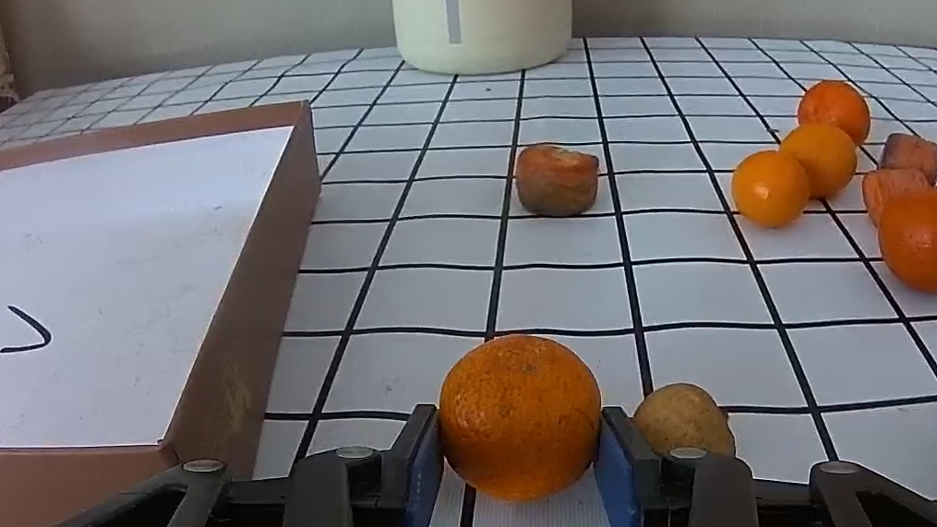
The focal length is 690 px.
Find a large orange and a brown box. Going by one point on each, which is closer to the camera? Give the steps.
Large orange: pixel (518, 404), depth ≈ 13.7 cm
Brown box: pixel (15, 334), depth ≈ 22.1 cm
Compare the depths: 13.7 < 22.1
Answer: large orange
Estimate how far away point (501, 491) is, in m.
0.140
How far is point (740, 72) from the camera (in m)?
0.460
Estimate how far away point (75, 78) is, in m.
0.623
